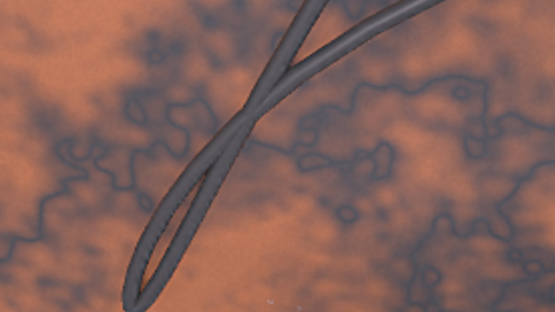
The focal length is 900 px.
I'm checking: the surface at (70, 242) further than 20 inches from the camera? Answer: No
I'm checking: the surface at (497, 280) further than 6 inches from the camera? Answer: Yes
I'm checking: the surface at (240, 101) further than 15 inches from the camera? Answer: No
